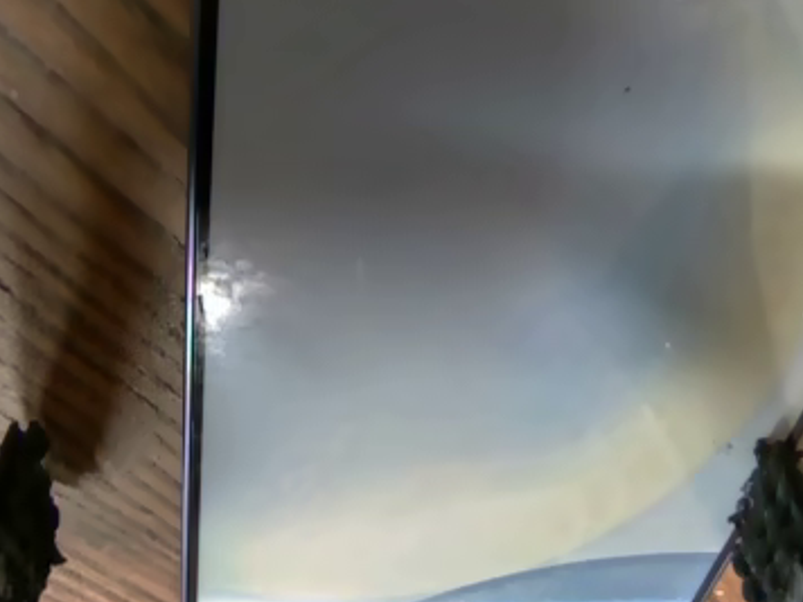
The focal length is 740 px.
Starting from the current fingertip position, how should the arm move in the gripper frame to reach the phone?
2.2 centimeters to the right, 5.5 centimeters up, 0.5 centimeters forward
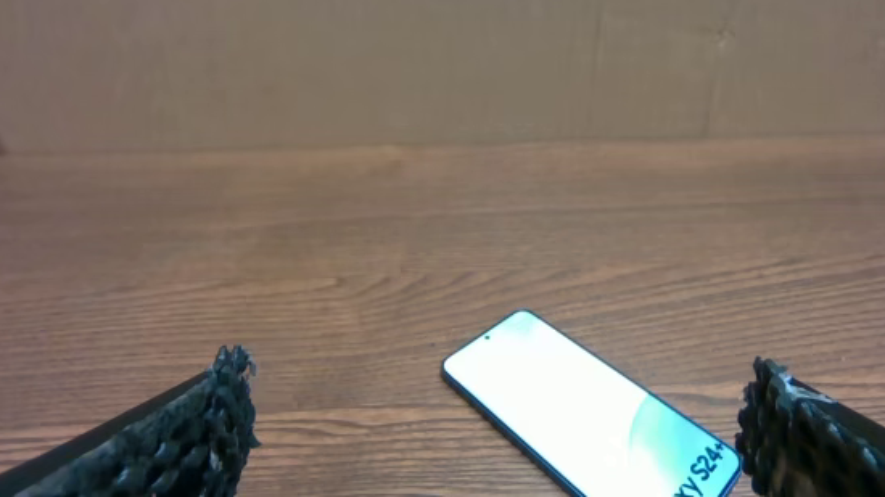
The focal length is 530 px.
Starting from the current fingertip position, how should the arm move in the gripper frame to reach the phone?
5.4 centimeters to the right, 15.4 centimeters down, 11.9 centimeters forward
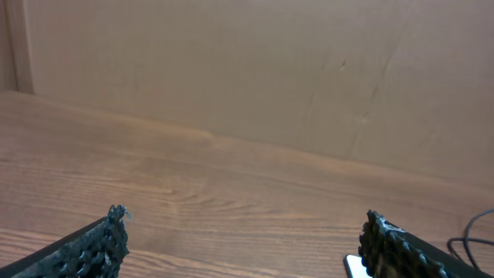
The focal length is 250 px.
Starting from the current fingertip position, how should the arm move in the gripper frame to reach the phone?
15.0 centimeters to the right, 23.9 centimeters down, 17.5 centimeters forward
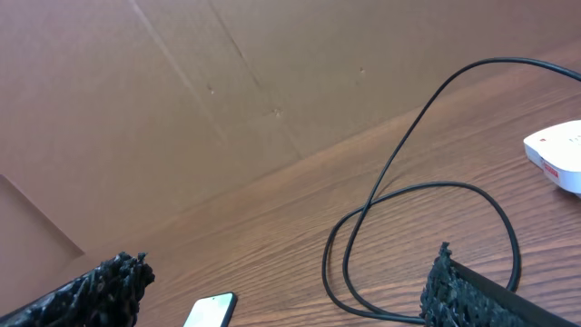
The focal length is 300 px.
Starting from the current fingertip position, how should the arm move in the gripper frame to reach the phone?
9.9 centimeters to the left, 26.4 centimeters down, 20.4 centimeters forward
